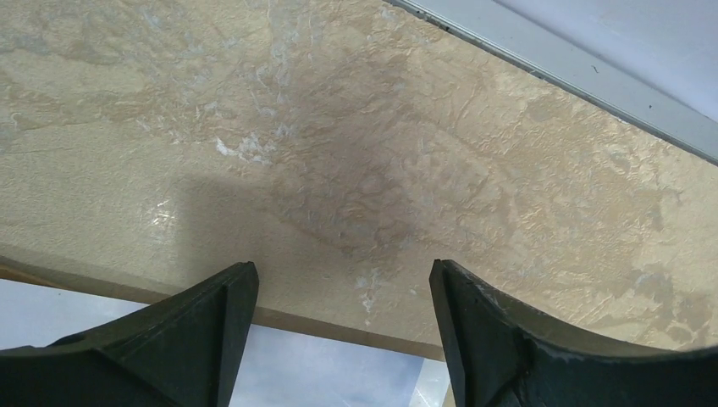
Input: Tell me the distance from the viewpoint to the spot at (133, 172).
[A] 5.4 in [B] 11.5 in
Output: A
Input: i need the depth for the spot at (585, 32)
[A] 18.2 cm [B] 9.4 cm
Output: A
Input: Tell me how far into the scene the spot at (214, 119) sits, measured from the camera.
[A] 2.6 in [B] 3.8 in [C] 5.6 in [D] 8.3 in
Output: C
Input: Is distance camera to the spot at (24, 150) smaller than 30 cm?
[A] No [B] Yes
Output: B
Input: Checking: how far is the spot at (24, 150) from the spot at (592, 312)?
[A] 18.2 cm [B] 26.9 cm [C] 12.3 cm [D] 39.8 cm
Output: B
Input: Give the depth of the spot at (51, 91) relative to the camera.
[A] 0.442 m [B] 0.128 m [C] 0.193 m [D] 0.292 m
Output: B
